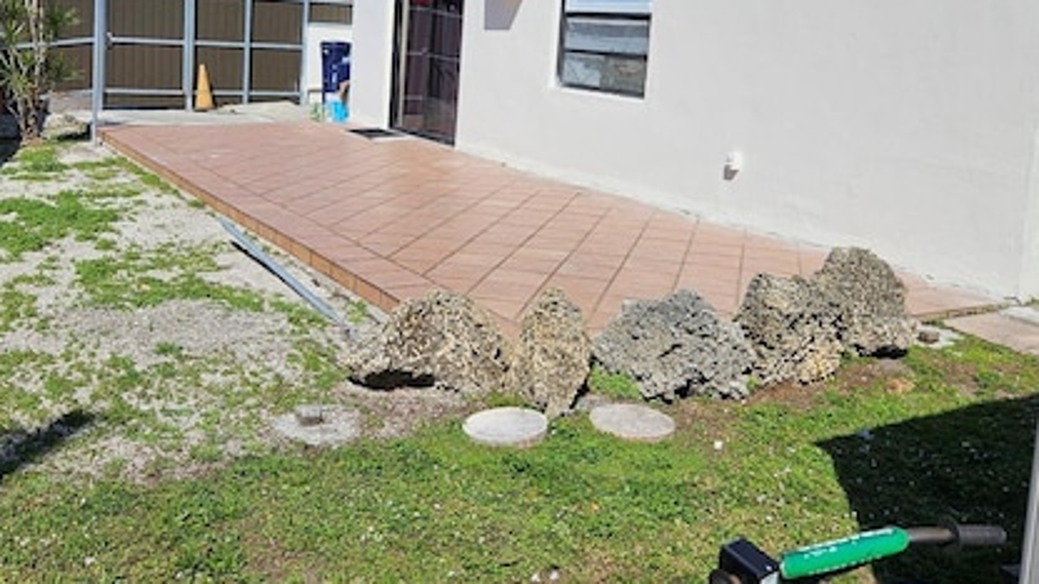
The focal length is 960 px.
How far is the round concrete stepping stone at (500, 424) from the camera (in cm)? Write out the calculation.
Edge pixels: (462, 426), (549, 426)
Real size ≈ 32.0 cm
Size in pixels = 549 - 462 = 87 px
Distance = focal length × real size / size in pixels = 960 × 32.0 / 87 = 353.1 cm
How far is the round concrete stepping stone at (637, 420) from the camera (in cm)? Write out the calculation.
Edge pixels: (589, 419), (675, 424)
Real size ≈ 32.5 cm
Size in pixels = √((675 - 589)² + (424 - 419)²) = 86 px
Distance = focal length × real size / size in pixels = 960 × 32.5 / 86 = 362.8 cm
